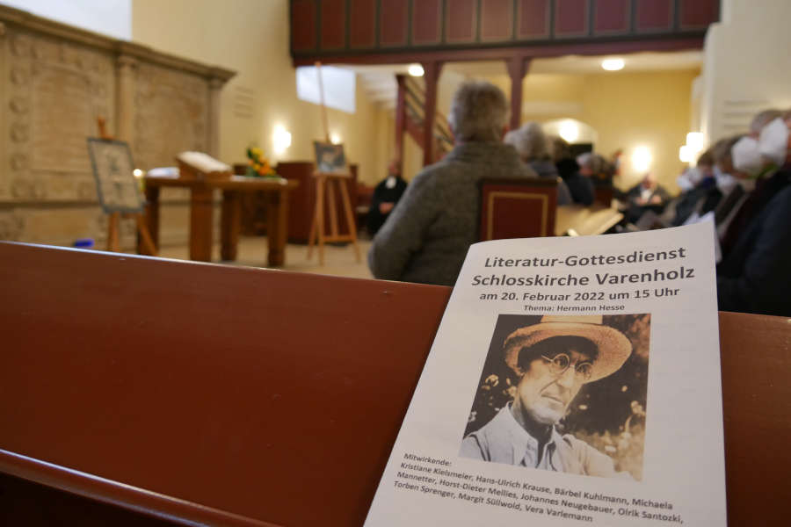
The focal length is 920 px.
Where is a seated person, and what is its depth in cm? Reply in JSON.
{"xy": [447, 194], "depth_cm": 330.0}
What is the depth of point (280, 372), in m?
1.549
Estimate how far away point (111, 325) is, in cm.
170.2
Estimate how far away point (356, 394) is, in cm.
149.5
